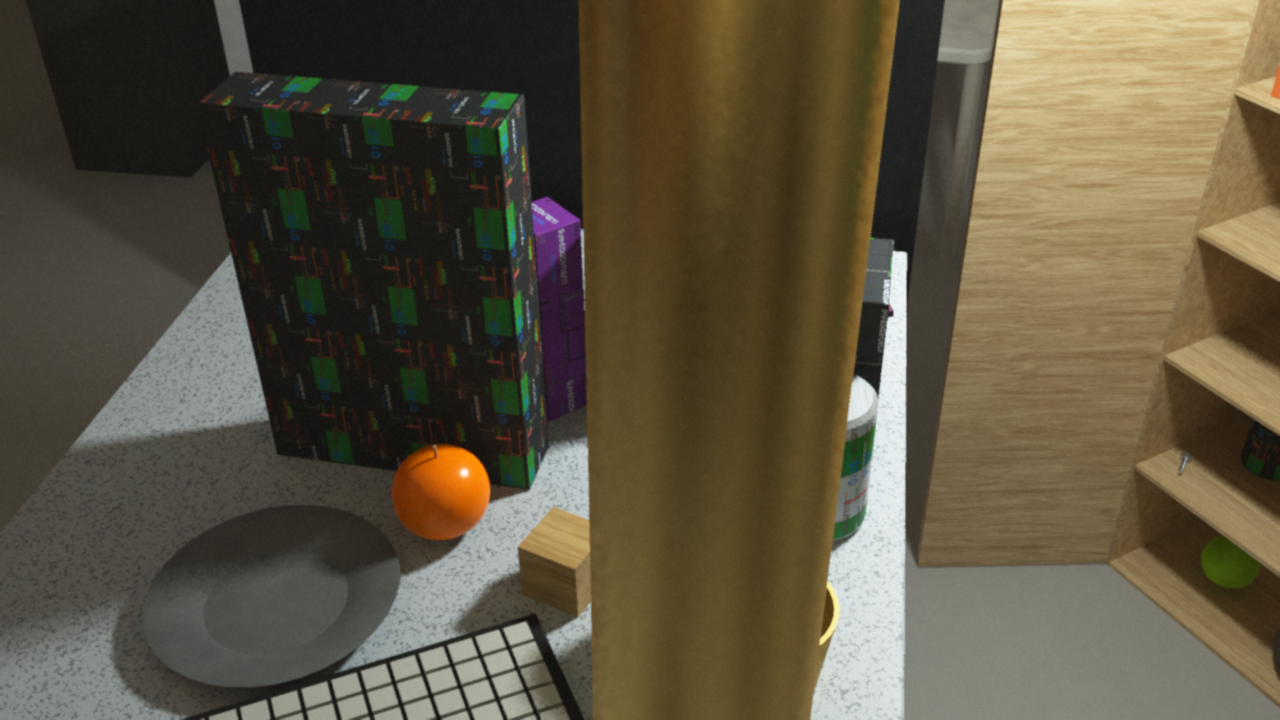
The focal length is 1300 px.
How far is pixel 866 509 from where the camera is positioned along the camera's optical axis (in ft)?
3.161

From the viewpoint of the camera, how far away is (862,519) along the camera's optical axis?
3.137 feet

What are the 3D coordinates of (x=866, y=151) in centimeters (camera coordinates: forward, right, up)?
(33.8, 5.9, 5.4)

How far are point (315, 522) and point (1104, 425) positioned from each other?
122.6 centimetres

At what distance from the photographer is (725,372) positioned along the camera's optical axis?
0.356 metres

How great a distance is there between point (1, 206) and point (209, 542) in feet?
7.689

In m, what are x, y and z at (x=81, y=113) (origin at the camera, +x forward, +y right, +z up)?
(2.982, -1.278, 0.564)

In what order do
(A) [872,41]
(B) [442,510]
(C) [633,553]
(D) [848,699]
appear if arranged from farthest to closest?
(B) [442,510]
(D) [848,699]
(C) [633,553]
(A) [872,41]

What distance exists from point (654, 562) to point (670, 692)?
58 millimetres

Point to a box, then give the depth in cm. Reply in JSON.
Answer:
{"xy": [385, 267], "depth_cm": 90.8}

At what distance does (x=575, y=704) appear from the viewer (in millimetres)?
815

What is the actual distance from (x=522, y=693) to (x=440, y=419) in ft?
0.795

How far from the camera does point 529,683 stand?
32.48 inches

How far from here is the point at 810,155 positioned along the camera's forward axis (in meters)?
0.322

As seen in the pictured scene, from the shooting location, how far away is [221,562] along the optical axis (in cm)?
93.1

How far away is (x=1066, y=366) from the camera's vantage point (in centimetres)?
174.8

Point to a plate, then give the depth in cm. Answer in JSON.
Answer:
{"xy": [271, 596], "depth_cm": 90.8}

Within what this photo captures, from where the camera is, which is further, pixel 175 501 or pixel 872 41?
pixel 175 501

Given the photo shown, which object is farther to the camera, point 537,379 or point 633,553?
point 537,379
